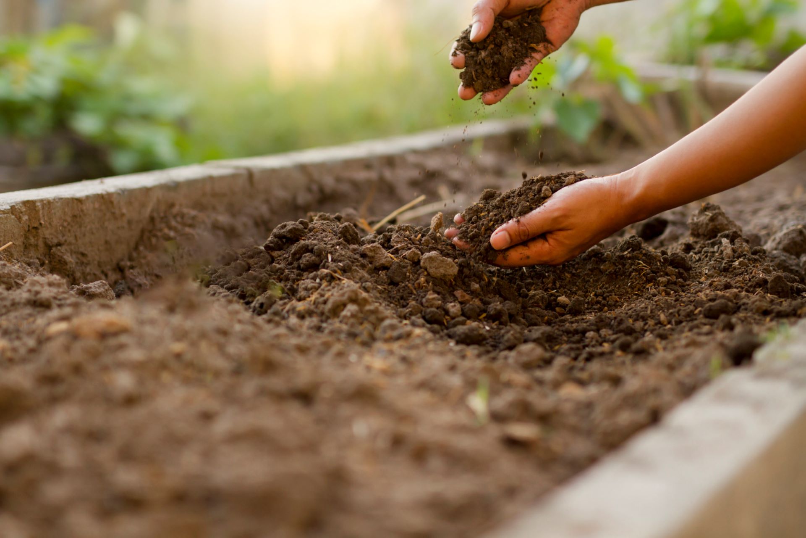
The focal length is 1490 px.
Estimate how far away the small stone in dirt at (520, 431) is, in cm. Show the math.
Endpoints: (502, 431), (542, 434)
Real size ≈ 3.0 cm
Apparent size = √((542 - 502)² + (434 - 431)²) = 40 px
Depth = focal length × real size / apparent size = 1490 × 3.0 / 40 = 111.8 cm
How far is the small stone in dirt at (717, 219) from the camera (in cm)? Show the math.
Endpoints: (689, 226), (739, 226)
Real size ≈ 5.2 cm
Apparent size = 739 - 689 = 50 px
Depth = focal length × real size / apparent size = 1490 × 5.2 / 50 = 155.0 cm
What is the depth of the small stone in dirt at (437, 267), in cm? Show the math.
Endpoints: (421, 257), (456, 275)
Real size ≈ 3.6 cm
Apparent size = √((456 - 421)² + (275 - 257)²) = 39 px
Depth = focal length × real size / apparent size = 1490 × 3.6 / 39 = 137.5 cm
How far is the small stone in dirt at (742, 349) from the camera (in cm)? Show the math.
Endpoints: (728, 355), (758, 338)
Real size ≈ 2.8 cm
Apparent size = √((758 - 728)² + (355 - 338)²) = 34 px
Depth = focal length × real size / apparent size = 1490 × 2.8 / 34 = 122.7 cm
